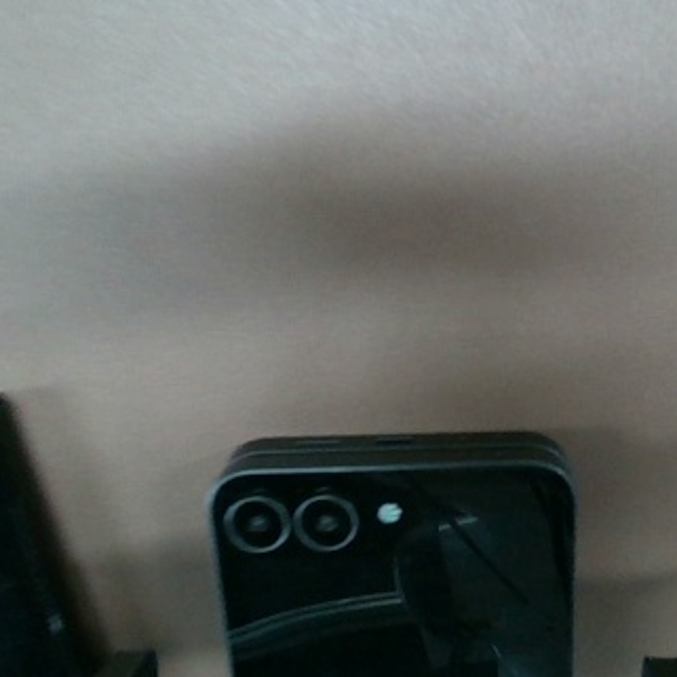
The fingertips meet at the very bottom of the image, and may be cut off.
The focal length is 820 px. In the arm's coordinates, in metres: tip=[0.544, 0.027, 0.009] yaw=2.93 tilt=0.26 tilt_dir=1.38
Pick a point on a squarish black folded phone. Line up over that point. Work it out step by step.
Squarish black folded phone: pixel (395, 616)
Going straight down, the gripper lands at: (403, 666)
Error right in the image ~ -0.002 m
Error up in the image ~ 0.012 m
Image right, in the arm's axes = (cos(yaw), sin(yaw)) = (cos(2.93), sin(2.93)) = (-0.978, 0.210)
Image up, in the arm's axes = (-sin(yaw), cos(yaw)) = (-0.210, -0.978)
Move = error right * image right + error up * image up = -0.002 * (-0.978, 0.210) + 0.012 * (-0.210, -0.978) = (-0.001, -0.012) m
Target = tip + move = (0.544, 0.027) + (-0.001, -0.012) = (0.543, 0.015) m
Distance to move = sqrt((-0.001)**2 + (-0.012)**2) = 0.012 m
Lined up before moving (within 0.02 m)? 0.012 < 0.02, so yes
